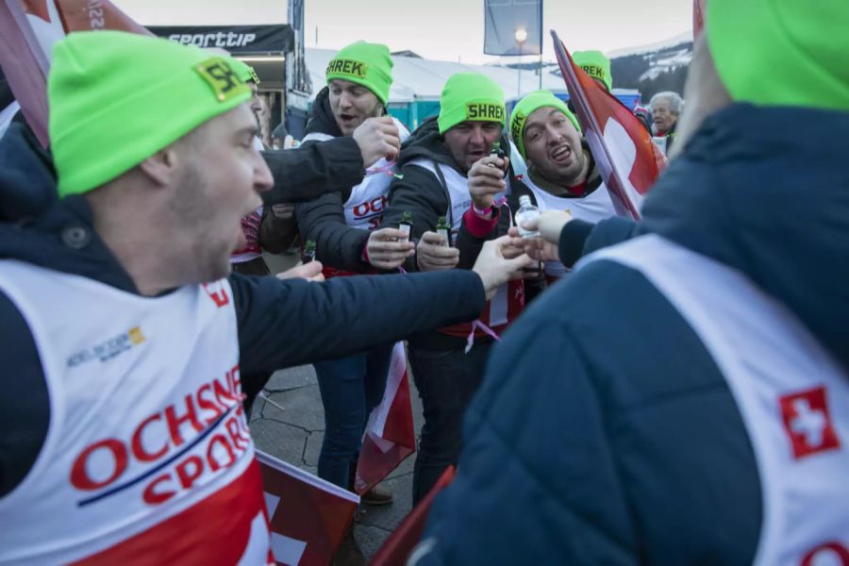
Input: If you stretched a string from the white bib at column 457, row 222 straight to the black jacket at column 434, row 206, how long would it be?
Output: 0.3 feet
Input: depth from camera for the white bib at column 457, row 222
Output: 9.0 feet
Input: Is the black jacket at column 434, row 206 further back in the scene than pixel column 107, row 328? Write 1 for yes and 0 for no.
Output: 1
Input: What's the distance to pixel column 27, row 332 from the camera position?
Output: 4.9 feet
